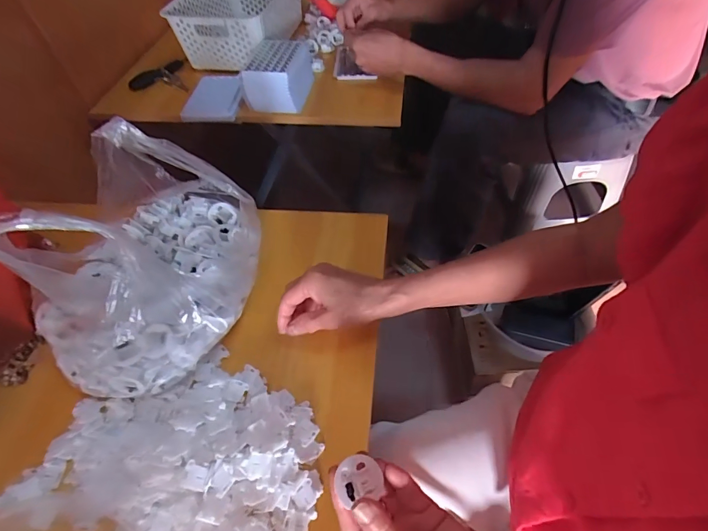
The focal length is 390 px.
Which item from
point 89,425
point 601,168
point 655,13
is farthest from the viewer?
point 601,168

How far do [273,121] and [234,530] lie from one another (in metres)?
0.63

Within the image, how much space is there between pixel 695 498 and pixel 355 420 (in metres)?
0.29

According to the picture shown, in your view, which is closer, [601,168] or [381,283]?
[381,283]

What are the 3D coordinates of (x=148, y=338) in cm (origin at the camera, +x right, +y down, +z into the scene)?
(-19.9, 7.0, 40.3)

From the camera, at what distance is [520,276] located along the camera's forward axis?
0.38m

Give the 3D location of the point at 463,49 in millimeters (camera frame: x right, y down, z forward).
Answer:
(295, -581, 1010)

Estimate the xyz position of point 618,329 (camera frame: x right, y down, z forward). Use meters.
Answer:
(0.182, 0.044, 0.261)

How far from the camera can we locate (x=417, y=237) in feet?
3.02

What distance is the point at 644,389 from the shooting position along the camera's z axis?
237 mm

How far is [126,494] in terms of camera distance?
358mm

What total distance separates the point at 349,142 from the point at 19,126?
2.428ft

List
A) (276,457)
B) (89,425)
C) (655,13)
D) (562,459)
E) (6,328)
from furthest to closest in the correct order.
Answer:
(655,13) > (6,328) > (89,425) > (276,457) > (562,459)

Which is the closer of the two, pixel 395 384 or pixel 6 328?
pixel 6 328

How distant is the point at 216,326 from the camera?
0.40 meters

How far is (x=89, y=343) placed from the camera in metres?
0.40

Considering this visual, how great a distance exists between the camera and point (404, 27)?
0.90 meters

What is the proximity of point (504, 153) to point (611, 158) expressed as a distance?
35.3 cm

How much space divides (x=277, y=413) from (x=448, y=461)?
18.4 cm

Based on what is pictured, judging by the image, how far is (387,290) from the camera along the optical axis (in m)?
0.38

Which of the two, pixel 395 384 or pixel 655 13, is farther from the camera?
pixel 395 384

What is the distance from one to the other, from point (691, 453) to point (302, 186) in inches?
39.80

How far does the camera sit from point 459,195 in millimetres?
807
